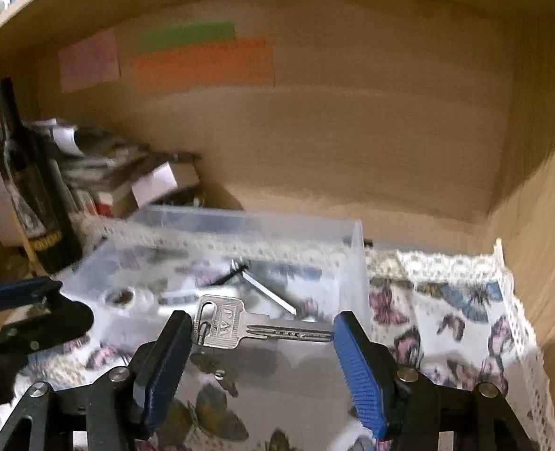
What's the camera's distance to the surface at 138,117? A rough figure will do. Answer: 15 inches
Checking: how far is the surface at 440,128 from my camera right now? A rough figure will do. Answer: 12 inches
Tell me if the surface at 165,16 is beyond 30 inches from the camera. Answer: no
